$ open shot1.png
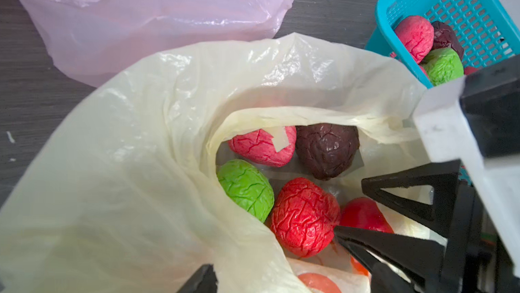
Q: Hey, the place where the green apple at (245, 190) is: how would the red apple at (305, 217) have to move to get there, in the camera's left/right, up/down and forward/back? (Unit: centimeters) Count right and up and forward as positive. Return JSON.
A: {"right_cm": -4.8, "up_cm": 2.4, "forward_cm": -1.2}
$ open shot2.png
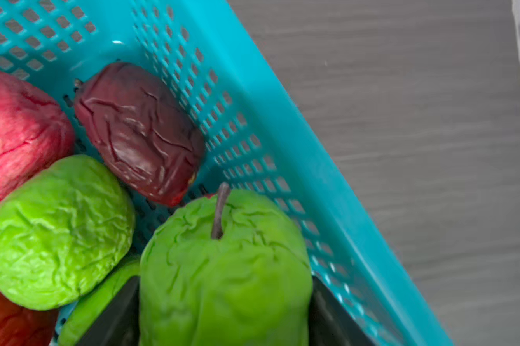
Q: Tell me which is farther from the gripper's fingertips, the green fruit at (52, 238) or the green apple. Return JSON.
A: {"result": "green fruit"}
